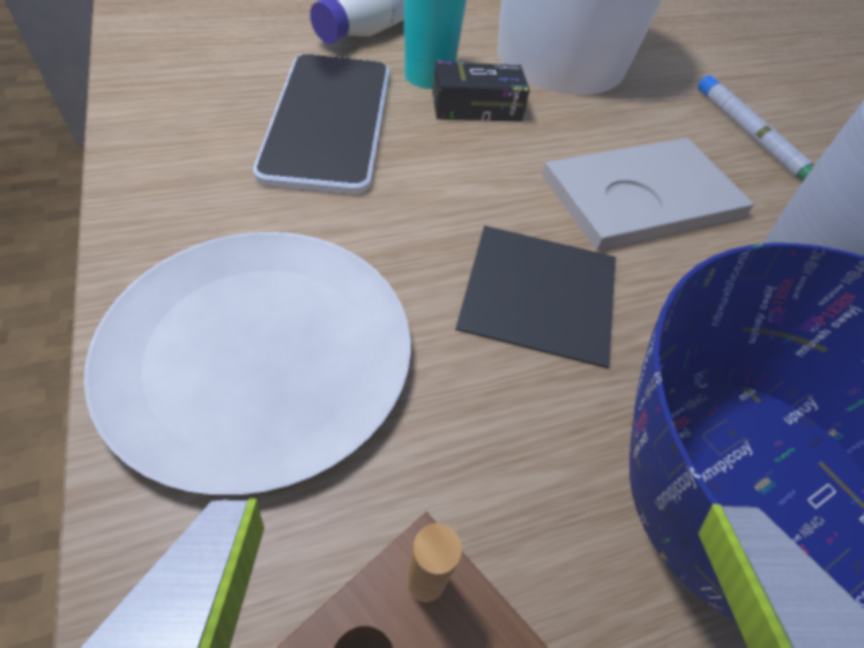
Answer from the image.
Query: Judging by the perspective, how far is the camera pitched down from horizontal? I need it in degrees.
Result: 53
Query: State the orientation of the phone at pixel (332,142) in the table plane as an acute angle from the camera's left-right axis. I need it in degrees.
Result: 87
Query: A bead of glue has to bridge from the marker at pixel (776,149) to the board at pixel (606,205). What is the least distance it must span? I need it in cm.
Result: 6.3
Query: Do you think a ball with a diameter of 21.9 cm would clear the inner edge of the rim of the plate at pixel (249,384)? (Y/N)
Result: N
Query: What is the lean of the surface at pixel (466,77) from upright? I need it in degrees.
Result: 90
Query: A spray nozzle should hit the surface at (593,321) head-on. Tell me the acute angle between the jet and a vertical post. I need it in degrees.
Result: 0
